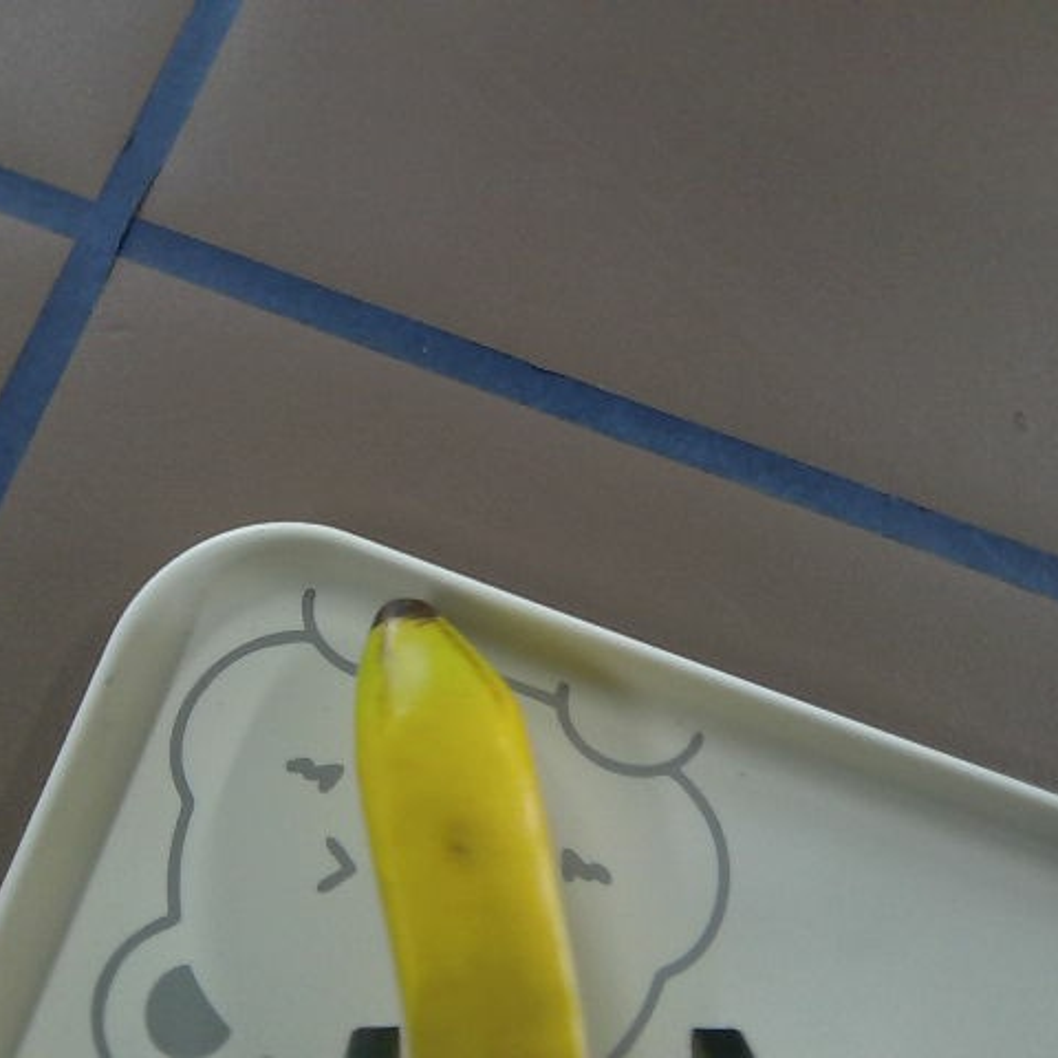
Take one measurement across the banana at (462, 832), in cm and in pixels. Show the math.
True size: about 3.0 cm
Edges: (370, 849), (546, 818)
Size in pixels = sqrt((546 - 370)^2 + (849 - 818)^2) = 179 px
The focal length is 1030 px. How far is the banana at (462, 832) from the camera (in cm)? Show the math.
Depth = focal length * true size / size in pixels = 1030 * 3.0 / 179 = 17.3 cm
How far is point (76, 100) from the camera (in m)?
0.228
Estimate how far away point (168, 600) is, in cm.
19.8
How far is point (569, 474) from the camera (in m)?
0.219
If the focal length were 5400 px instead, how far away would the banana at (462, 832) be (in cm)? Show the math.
Depth = focal length * true size / size in pixels = 5400 * 3.0 / 179 = 90.5 cm
